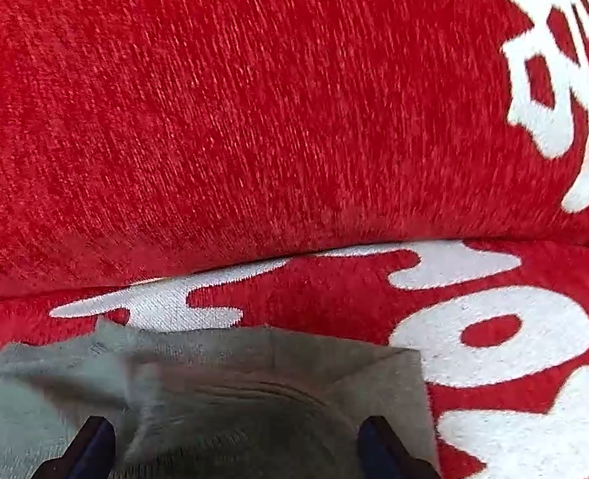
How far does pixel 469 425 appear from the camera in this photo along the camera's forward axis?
0.499 feet

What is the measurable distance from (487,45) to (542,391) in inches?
6.86

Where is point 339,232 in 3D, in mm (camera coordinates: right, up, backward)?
(26, 4, -226)

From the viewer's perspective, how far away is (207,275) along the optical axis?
26.0 centimetres

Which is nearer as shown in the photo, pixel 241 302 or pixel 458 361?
pixel 458 361

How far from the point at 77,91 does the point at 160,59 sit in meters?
0.044

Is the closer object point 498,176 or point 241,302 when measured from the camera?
point 498,176

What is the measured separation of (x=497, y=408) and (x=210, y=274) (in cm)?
19.9

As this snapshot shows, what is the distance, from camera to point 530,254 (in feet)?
0.815

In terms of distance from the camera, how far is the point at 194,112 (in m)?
0.165

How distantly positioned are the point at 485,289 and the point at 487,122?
10.6 centimetres

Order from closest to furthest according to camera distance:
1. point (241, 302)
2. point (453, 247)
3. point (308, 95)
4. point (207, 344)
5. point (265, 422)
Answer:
point (265, 422) → point (308, 95) → point (207, 344) → point (241, 302) → point (453, 247)

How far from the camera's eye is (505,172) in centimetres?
19.4

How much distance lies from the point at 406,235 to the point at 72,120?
20.0 cm

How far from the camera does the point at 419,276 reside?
241 millimetres

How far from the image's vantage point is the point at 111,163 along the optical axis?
0.172 metres

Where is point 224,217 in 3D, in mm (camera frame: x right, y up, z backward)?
(-36, 12, -198)

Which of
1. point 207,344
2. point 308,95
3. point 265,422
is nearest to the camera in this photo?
point 265,422

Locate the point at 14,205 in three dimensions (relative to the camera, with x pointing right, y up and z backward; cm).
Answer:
(-15.3, 2.7, -17.5)

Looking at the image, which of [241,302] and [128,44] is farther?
[241,302]

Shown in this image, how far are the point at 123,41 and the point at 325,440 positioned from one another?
0.192 meters

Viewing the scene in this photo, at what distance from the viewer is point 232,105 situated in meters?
0.166

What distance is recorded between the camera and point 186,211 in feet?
0.628
